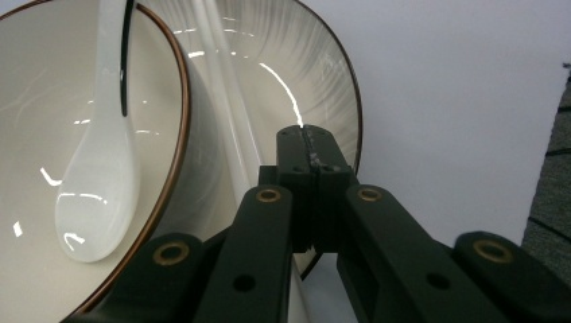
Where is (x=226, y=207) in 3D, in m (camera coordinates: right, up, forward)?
(-0.022, -0.018, 0.113)

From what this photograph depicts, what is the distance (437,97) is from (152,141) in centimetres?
13.4

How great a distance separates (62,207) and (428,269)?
0.143 m

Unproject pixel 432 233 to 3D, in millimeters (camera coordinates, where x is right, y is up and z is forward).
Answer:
(60, -29, 119)

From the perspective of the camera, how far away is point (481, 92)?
135 mm

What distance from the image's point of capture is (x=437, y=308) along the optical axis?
45 millimetres

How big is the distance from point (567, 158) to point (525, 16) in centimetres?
84.0

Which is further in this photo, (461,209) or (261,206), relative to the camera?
(461,209)

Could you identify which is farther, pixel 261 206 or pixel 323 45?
pixel 323 45

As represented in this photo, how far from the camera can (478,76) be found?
0.453 feet

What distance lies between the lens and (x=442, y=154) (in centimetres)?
12.9

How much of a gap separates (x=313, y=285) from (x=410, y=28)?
0.138m

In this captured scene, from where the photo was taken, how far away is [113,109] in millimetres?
105

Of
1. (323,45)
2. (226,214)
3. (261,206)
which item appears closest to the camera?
(261,206)

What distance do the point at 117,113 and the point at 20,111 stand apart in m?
0.049

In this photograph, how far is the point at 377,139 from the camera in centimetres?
13.8

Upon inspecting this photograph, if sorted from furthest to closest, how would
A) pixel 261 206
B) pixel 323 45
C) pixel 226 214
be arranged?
pixel 323 45, pixel 226 214, pixel 261 206

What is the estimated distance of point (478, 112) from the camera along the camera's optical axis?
0.433ft

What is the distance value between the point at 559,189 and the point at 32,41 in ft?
3.218

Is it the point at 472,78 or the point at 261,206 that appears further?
the point at 472,78

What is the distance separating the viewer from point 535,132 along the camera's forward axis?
12.4 cm

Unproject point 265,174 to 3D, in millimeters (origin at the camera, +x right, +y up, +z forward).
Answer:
(-6, -4, 88)

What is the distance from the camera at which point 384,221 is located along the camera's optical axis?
66mm
